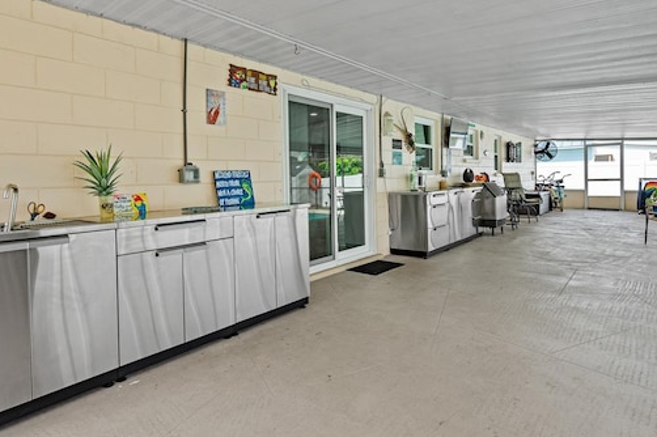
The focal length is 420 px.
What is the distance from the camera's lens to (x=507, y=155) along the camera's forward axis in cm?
1218

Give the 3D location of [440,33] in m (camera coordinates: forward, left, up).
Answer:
(3.74, -0.97, 1.63)

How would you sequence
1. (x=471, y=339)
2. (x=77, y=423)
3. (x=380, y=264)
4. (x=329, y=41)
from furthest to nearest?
(x=380, y=264), (x=329, y=41), (x=471, y=339), (x=77, y=423)

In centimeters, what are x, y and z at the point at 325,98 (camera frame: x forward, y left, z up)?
(536, 5, 153)

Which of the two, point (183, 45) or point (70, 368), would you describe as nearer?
point (70, 368)

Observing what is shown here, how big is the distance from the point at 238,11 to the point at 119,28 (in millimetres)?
933

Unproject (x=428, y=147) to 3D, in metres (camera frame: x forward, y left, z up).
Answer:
(8.03, -1.87, 1.35)

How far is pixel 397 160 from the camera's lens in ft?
22.5

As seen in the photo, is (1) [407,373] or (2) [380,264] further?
(2) [380,264]

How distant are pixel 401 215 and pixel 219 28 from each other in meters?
4.11

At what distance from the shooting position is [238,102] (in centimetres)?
410

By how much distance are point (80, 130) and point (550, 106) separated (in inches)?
308

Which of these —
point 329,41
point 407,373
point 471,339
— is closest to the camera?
point 407,373

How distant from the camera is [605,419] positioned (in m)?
2.20

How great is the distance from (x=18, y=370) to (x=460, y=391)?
238 cm

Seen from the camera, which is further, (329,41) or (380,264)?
(380,264)

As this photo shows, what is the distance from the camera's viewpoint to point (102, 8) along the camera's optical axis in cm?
286

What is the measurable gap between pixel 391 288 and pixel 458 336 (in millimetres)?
1479

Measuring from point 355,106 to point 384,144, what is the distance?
82 centimetres

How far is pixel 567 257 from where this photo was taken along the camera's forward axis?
21.2 feet

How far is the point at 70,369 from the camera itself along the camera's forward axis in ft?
7.47

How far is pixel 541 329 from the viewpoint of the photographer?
3.47m

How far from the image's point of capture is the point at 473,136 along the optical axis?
988 centimetres
